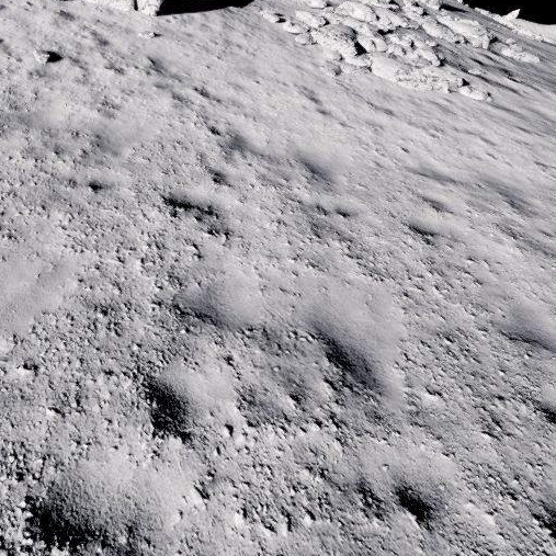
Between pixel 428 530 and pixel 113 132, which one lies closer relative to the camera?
pixel 428 530

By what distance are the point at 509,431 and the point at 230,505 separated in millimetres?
2815

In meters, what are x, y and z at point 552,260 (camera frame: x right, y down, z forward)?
(4.56, -0.31, 5.82)

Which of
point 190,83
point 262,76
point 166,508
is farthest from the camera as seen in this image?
point 262,76

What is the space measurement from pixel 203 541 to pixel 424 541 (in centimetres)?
172

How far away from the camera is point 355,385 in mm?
3813

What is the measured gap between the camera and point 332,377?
3.84 m

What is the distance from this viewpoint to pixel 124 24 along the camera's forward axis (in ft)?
35.3

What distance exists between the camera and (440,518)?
10.0 ft

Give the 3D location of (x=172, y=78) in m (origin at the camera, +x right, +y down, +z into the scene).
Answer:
(-2.73, -5.20, 8.73)

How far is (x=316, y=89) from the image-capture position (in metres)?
9.66

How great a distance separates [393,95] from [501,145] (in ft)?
11.0

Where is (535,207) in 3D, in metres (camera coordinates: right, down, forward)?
(5.20, -1.44, 6.98)

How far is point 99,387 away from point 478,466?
11.9ft

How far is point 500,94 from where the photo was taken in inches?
474

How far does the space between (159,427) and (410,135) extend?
852 centimetres

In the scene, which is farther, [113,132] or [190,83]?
[190,83]

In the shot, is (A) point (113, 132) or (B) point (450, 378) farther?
(A) point (113, 132)

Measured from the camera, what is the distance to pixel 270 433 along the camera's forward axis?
3.36 metres

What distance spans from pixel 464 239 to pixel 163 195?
16.8 feet

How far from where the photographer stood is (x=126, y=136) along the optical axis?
6800mm

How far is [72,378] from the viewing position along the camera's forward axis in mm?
3497

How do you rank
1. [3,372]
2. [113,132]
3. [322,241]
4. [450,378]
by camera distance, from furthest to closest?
[113,132] → [322,241] → [450,378] → [3,372]
